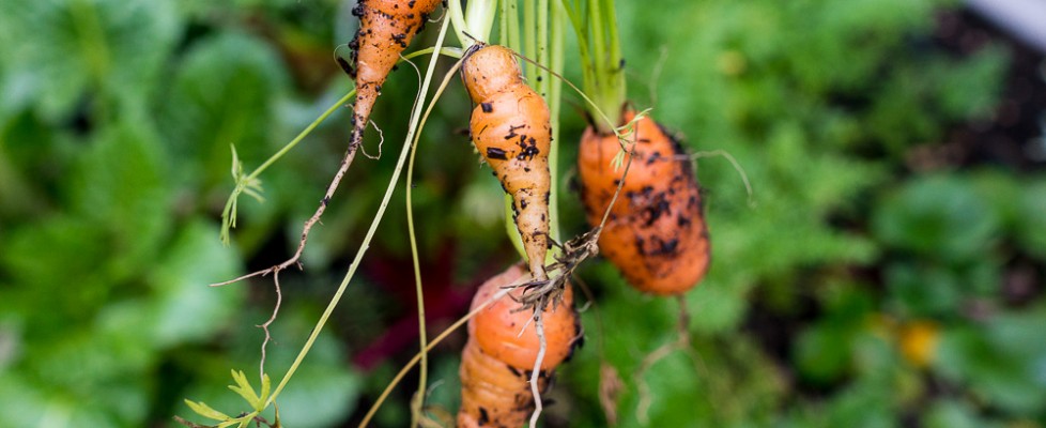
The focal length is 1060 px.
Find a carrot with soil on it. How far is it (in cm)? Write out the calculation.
Pixel: (512, 142)
Endpoints: (487, 46), (547, 279)
Size in pixels = √((547 − 487)² + (279 − 46)²) = 241 px
Actual size ≈ 7.2 cm
Distance = focal length × actual size / size in pixels = 1060 × 7.2 / 241 = 31.7 cm
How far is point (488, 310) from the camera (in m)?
0.357
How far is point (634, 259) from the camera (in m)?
0.389
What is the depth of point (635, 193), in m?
0.376
